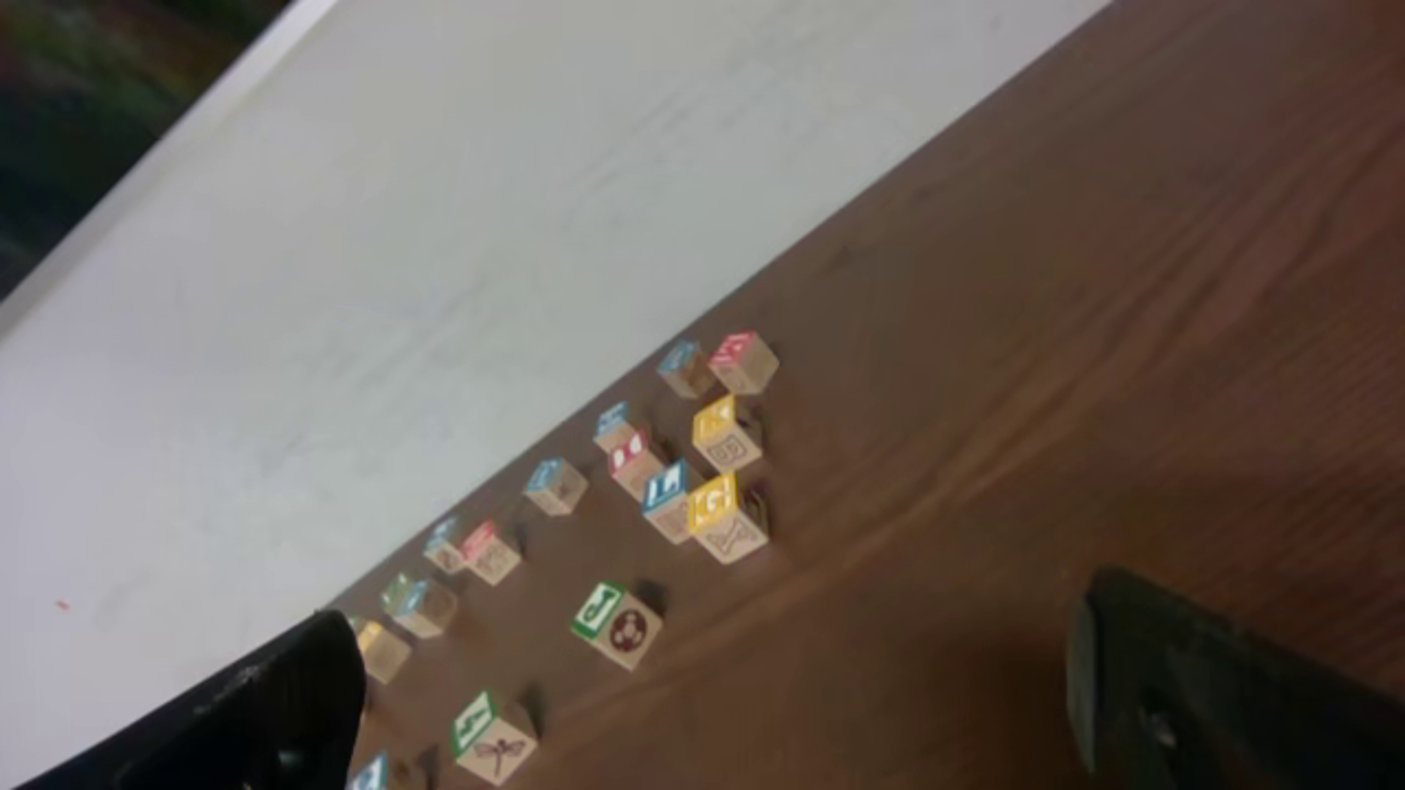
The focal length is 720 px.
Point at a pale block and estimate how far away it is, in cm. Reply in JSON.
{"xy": [617, 624], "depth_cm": 35.7}
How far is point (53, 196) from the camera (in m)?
1.455
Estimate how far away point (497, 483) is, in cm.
65.2
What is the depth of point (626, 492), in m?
0.491
